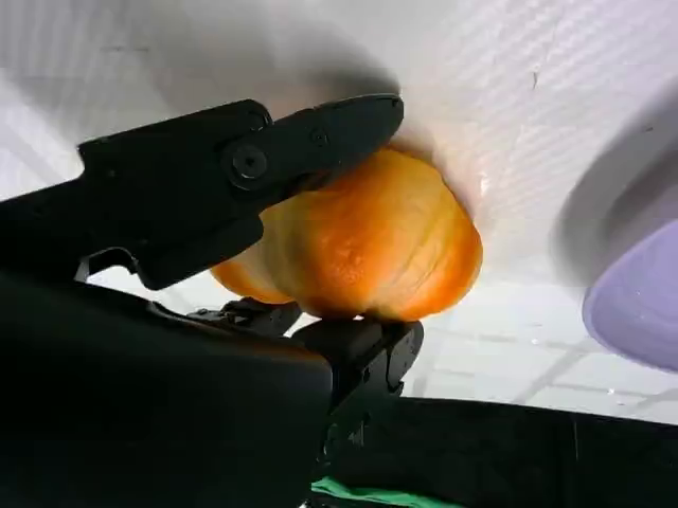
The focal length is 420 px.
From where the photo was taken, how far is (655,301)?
16.7 cm

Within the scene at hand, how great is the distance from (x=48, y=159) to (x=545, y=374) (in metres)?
0.326

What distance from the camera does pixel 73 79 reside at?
0.411ft

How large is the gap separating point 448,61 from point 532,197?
6.1cm

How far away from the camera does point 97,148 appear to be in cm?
6.4

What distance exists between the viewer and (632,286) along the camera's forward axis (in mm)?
157

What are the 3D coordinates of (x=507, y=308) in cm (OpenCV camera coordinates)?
(8.8, 2.7, 21.7)

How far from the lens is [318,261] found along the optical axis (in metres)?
0.106

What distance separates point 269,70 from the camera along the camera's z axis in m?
0.113

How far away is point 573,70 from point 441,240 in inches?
2.06

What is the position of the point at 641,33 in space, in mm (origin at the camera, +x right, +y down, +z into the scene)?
(66, -50, 91)

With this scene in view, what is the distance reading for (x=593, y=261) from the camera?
169 millimetres

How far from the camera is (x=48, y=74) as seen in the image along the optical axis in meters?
0.125

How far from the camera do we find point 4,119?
0.145m

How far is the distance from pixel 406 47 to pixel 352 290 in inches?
2.44

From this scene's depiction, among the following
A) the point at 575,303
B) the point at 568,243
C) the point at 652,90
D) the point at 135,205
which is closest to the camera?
the point at 135,205

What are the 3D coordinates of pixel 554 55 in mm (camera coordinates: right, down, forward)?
(51, -48, 98)

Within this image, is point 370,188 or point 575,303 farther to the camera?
point 575,303

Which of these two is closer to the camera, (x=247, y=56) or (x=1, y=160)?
(x=247, y=56)

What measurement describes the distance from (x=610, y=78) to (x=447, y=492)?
0.650 metres

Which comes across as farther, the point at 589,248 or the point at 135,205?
the point at 589,248

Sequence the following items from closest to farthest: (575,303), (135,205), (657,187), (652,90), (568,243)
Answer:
(135,205) → (652,90) → (657,187) → (568,243) → (575,303)

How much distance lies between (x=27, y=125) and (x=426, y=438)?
64.1 centimetres
